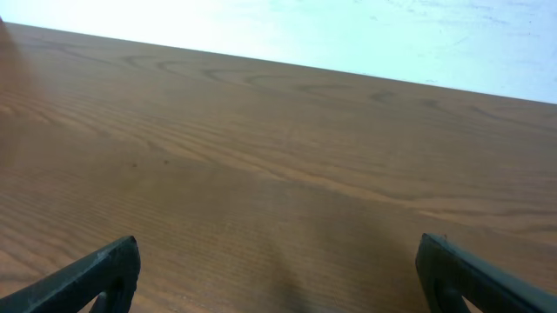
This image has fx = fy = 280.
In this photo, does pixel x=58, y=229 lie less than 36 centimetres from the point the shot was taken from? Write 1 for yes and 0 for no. 1
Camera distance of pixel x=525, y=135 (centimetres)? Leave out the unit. 42.7
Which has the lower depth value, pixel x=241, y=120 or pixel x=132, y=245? pixel x=132, y=245
